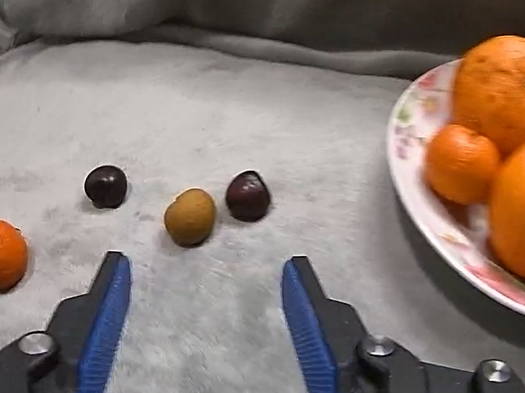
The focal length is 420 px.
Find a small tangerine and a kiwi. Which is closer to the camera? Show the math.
Small tangerine: at (463, 164), depth ≈ 15.1 cm
Kiwi: at (190, 217), depth ≈ 19.8 cm
Comparison: 15.1 < 19.8
Closer to the camera: small tangerine
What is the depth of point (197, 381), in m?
0.152
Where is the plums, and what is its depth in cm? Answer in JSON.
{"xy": [106, 186], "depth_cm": 23.0}
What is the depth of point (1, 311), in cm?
19.5
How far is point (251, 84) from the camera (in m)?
0.291
